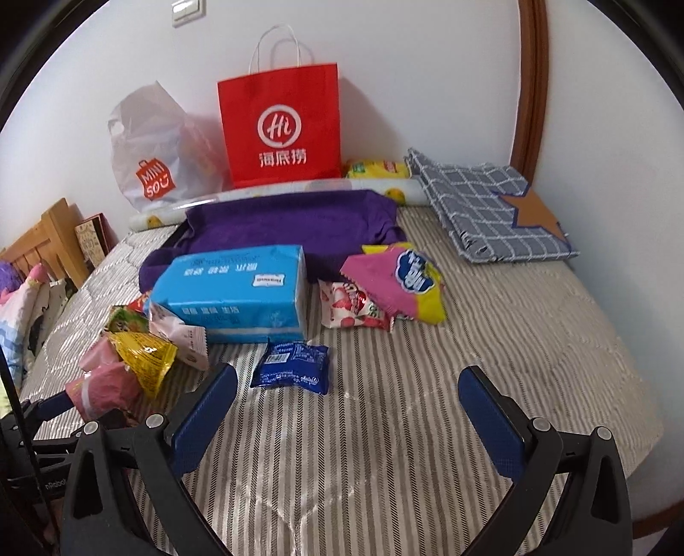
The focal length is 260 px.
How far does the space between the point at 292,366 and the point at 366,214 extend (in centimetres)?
28.7

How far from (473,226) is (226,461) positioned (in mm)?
395

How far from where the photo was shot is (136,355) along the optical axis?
0.17 metres

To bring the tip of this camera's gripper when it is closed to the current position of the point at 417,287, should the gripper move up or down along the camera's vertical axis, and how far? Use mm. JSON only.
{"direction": "up", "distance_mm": 39}

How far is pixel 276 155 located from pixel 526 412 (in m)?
0.54

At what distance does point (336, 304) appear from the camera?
249 mm

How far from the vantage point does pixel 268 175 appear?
18.52 inches

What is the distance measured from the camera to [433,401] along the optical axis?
0.19 meters

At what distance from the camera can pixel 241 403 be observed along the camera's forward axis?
0.19 m

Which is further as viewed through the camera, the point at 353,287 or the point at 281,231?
the point at 281,231

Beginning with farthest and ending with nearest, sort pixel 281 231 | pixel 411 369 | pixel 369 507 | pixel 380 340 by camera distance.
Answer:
pixel 281 231 > pixel 380 340 > pixel 411 369 > pixel 369 507

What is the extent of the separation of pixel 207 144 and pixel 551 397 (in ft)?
2.30

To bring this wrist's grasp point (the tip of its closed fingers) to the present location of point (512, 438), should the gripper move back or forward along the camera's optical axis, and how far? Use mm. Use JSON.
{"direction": "back", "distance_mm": 70}

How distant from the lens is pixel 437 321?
22.8 centimetres

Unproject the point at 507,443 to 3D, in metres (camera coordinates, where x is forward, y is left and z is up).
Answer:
(0.062, -0.050, -0.048)

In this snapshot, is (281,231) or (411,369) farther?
(281,231)

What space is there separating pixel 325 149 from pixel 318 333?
0.36 meters

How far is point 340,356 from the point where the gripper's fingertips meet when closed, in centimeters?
9.7

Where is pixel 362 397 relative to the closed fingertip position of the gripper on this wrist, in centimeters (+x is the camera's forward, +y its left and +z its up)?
(6.4, -1.0, -4.6)

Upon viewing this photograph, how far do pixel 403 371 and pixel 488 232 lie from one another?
260 millimetres

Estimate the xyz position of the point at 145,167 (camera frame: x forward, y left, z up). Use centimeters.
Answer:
(37.8, 41.6, 25.3)

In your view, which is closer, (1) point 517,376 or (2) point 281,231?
(1) point 517,376

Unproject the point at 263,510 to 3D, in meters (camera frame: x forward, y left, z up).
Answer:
(0.124, 0.056, -0.147)

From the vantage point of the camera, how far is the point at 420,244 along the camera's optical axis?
0.36 m

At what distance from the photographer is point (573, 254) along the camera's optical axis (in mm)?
335

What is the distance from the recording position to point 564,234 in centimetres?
35.0

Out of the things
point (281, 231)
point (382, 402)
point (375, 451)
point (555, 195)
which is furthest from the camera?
point (555, 195)
